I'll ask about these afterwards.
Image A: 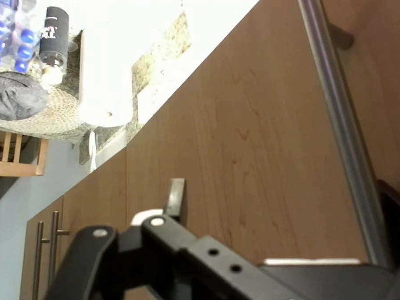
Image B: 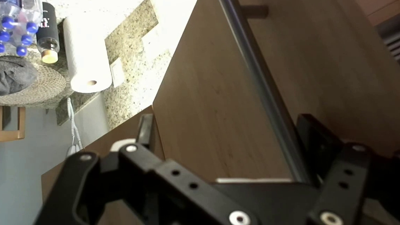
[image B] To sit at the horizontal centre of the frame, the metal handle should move left.
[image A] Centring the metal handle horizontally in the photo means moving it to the right.
